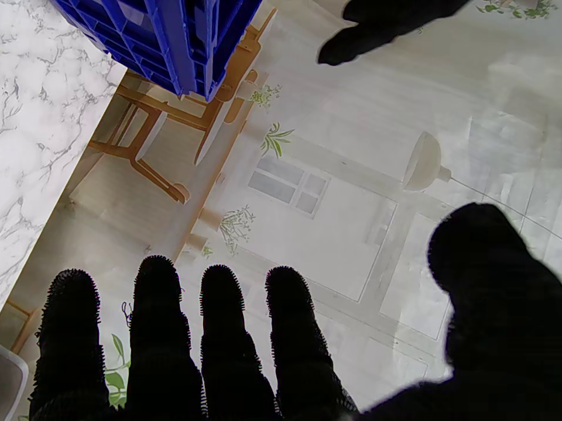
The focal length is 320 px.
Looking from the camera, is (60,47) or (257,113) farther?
(257,113)

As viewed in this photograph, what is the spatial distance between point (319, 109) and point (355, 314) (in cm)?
43.8

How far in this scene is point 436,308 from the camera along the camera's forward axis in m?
0.665

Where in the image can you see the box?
[174,35]

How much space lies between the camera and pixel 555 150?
786mm

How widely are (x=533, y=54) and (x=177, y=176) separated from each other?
2.900ft

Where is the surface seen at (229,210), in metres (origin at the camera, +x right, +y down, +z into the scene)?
(-0.108, 0.001, 0.662)

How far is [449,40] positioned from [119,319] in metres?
0.970

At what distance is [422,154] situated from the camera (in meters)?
0.731

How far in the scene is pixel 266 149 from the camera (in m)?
0.690

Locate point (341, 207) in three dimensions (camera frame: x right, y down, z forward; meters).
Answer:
(0.121, -0.006, 0.681)

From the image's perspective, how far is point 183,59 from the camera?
194mm

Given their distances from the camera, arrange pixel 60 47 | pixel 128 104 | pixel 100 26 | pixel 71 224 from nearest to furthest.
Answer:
pixel 100 26
pixel 60 47
pixel 71 224
pixel 128 104

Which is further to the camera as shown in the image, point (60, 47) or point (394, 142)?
point (394, 142)

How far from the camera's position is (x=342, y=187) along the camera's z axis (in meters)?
0.689

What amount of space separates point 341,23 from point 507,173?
1.654 feet

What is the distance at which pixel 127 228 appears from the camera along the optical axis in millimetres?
627

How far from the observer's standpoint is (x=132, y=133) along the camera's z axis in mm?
673
